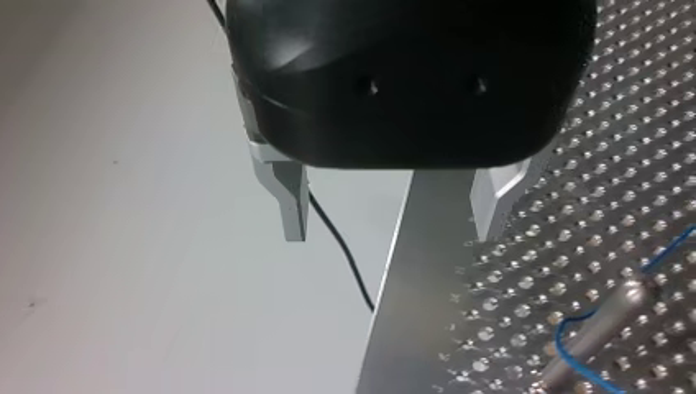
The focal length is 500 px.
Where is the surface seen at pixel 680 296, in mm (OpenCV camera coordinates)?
(206, 53, 316)

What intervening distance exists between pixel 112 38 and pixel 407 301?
62.43 inches

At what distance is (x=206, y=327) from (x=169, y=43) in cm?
91.7

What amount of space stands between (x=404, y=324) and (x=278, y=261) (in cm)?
78.7

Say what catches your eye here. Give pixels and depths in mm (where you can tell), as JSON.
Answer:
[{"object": "metal post", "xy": [595, 324], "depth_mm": 200}, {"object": "blue cable", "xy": [562, 352]}]

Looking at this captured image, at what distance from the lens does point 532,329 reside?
12.49 inches

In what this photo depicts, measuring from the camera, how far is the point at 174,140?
131.8 centimetres

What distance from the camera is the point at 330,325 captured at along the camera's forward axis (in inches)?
39.57

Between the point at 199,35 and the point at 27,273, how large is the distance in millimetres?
814

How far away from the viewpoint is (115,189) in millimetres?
1270

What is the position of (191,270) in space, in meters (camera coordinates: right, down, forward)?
(-0.365, 0.129, 1.121)

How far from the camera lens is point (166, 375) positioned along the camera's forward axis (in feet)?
3.342

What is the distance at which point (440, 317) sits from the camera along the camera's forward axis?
0.329 m

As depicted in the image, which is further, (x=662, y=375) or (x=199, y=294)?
(x=199, y=294)

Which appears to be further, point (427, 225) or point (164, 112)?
point (164, 112)

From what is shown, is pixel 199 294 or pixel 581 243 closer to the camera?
pixel 581 243

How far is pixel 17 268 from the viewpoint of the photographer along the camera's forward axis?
47.41 inches

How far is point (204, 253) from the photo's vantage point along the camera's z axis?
113.5 centimetres
